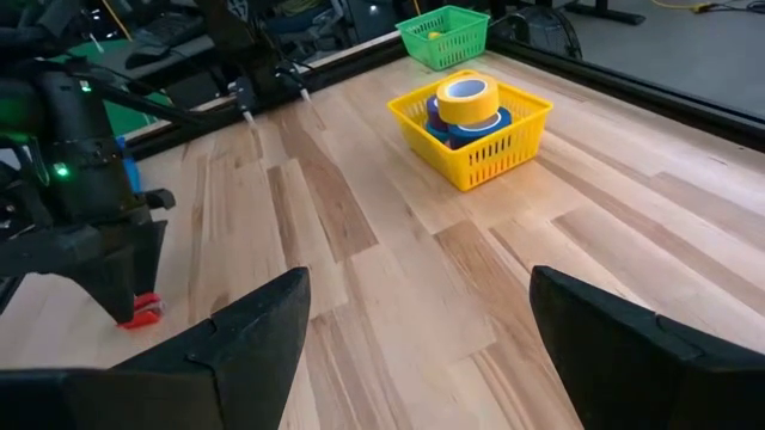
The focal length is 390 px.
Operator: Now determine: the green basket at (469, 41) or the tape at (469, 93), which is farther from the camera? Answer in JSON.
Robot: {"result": "green basket"}
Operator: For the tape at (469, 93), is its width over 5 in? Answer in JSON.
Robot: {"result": false}
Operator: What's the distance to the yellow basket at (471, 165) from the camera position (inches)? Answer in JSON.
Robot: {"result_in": 14.0}
